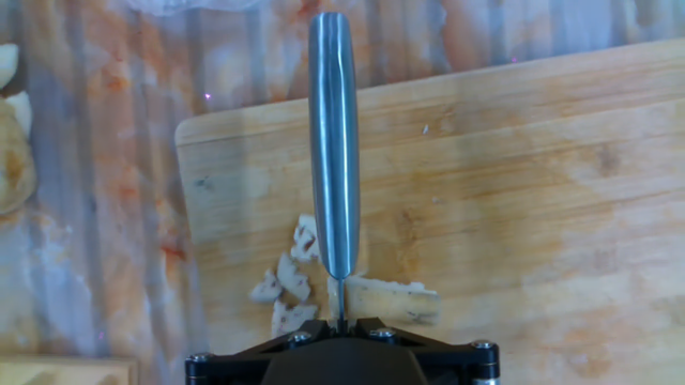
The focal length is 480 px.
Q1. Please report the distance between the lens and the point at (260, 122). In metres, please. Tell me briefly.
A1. Measured from the camera, the point at (260, 122) is 0.306 m away.

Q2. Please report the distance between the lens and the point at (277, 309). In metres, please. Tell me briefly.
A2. Measured from the camera, the point at (277, 309) is 0.306 m away.

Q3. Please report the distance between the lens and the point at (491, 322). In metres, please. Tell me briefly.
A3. Measured from the camera, the point at (491, 322) is 0.307 m away.

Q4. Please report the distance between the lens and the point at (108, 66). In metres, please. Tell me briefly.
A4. Measured from the camera, the point at (108, 66) is 0.323 m away.

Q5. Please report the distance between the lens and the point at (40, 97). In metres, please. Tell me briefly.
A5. Measured from the camera, the point at (40, 97) is 0.325 m away.

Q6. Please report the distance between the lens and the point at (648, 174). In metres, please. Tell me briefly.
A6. Measured from the camera, the point at (648, 174) is 0.302 m away.

